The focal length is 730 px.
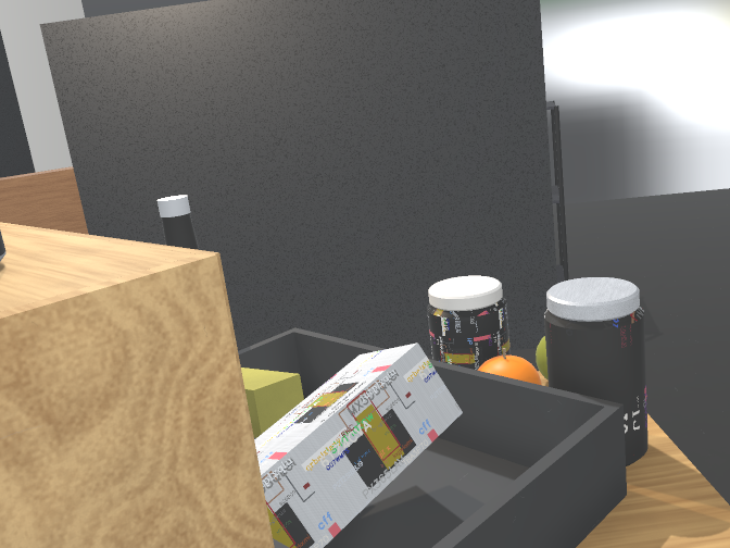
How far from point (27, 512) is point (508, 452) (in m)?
0.458

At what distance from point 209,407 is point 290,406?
0.367 meters

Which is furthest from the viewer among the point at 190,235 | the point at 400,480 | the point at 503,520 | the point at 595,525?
the point at 190,235

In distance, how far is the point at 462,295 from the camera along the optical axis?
69.8 centimetres

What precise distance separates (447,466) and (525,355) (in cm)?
25.9

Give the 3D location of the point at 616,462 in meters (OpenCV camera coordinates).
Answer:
(0.184, 0.138, 0.524)

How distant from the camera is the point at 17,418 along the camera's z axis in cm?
20.4

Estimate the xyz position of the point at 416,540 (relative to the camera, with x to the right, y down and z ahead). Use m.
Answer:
(0.037, 0.191, 0.521)

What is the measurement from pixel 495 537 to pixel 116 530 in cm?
25.8

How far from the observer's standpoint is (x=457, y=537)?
1.316ft

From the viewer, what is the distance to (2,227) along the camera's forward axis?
375mm

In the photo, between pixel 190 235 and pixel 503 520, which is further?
pixel 190 235

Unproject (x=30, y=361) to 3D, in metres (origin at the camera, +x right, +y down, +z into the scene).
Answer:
(-0.092, 0.024, 0.205)

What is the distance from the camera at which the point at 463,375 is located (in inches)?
24.34

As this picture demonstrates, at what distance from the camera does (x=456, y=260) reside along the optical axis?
114.7cm

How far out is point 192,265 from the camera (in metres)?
0.237

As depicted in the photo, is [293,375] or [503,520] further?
[293,375]

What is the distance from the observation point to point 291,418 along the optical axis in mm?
541

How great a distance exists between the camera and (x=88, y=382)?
0.712 ft

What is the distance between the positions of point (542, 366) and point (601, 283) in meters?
0.165

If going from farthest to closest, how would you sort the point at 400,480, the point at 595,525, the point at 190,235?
the point at 190,235 > the point at 400,480 > the point at 595,525

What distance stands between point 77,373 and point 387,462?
12.26 inches

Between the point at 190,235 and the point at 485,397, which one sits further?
the point at 190,235
